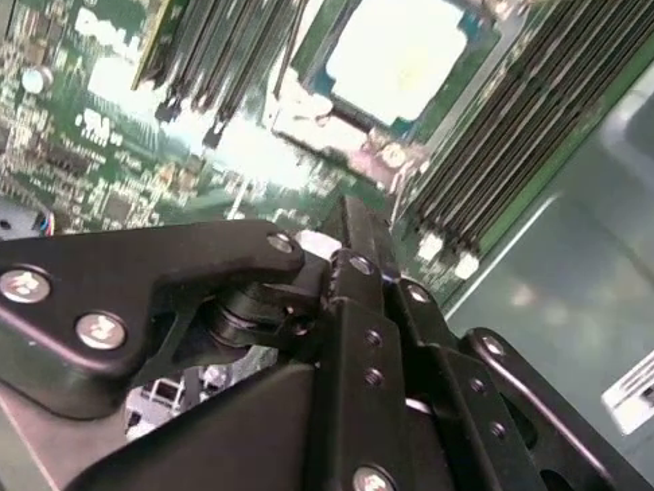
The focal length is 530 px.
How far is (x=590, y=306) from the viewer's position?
0.189m

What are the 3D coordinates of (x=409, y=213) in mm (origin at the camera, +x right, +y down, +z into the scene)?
(38, -15, 248)

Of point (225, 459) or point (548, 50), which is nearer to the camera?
point (225, 459)

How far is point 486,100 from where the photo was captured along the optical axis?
0.732 ft

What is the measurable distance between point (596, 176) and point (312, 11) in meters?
0.131

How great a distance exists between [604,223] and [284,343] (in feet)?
0.480

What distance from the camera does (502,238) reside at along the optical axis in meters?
0.251

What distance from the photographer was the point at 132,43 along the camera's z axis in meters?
0.211

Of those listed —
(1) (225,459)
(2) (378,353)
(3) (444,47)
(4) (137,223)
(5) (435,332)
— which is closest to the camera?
(1) (225,459)

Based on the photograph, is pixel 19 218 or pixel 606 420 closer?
pixel 606 420

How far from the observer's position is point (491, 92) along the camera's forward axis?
0.222 meters

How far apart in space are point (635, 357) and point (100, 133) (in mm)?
220

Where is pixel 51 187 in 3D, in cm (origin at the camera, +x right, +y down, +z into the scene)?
(-12.7, -2.7, 24.2)

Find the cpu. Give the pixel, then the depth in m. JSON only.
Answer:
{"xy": [407, 46], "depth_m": 0.205}

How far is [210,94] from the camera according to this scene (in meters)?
0.217

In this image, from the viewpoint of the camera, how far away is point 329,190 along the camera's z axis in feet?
0.798

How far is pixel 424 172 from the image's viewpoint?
0.238 meters

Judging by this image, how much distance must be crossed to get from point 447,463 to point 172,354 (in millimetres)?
53
